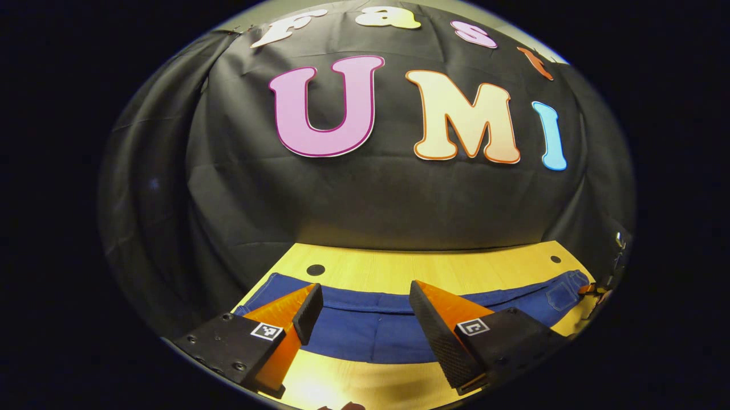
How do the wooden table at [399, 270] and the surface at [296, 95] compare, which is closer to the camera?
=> surface at [296, 95]
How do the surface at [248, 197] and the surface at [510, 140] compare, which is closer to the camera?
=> surface at [510, 140]
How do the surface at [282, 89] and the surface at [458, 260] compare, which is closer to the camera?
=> surface at [282, 89]
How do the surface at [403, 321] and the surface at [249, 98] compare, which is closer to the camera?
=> surface at [403, 321]
